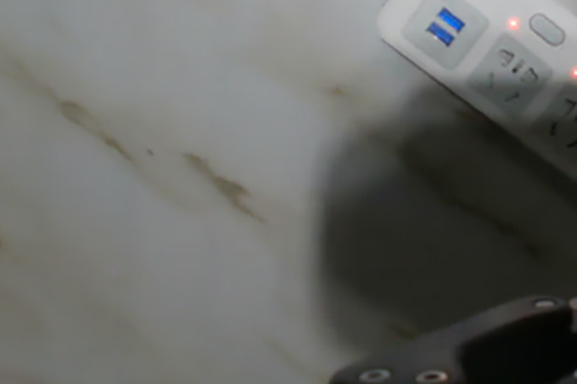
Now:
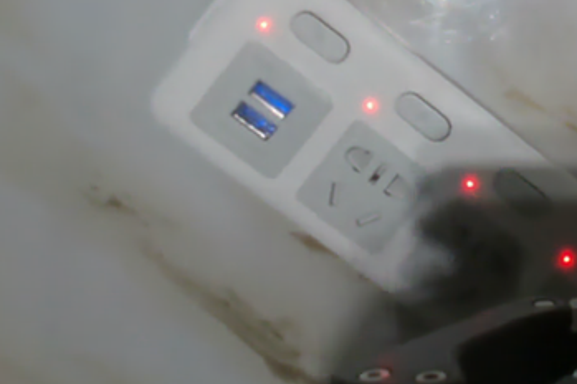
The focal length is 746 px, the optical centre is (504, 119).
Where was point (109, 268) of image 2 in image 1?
[335, 131]
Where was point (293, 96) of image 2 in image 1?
[464, 18]
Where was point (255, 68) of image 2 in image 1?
[441, 0]
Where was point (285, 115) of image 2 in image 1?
[458, 30]
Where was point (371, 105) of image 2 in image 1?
[514, 22]
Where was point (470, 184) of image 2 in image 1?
[576, 73]
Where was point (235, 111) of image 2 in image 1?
[428, 28]
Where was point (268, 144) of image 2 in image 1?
[449, 49]
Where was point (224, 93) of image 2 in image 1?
[421, 17]
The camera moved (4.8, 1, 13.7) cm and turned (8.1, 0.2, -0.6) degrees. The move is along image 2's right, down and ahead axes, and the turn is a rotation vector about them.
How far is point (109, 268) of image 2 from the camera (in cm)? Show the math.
Same point in image 1: (335, 131)
Lens distortion: small
With the camera's turn undone = (335, 131) rotated by (-8.1, -0.2, 0.6) degrees = (329, 236)
Disparity in x = 329 - 109 = 220 px
Pixels from centre = 329 - 504 = -175 px
Depth = (focal length · move right - pixels from centre · move ahead) / disparity = (746 · 4.8 - (-175) · 13.7) / 220 = (3580.8 - (-2397.5)) / 220 = 5978.3 / 220 = 27.2 cm
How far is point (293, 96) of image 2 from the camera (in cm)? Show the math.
Same point in image 1: (464, 18)
Lens distortion: small
With the camera's turn undone = (464, 18) rotated by (-8.1, -0.2, 0.6) degrees = (462, 124)
Disparity in x = 462 - 293 = 169 px
Pixels from centre = 462 - 504 = -42 px
Depth = (focal length · move right - pixels from centre · move ahead) / disparity = (746 · 4.8 - (-42) · 13.7) / 169 = (3580.8 - (-575.4)) / 169 = 4156.2 / 169 = 24.6 cm
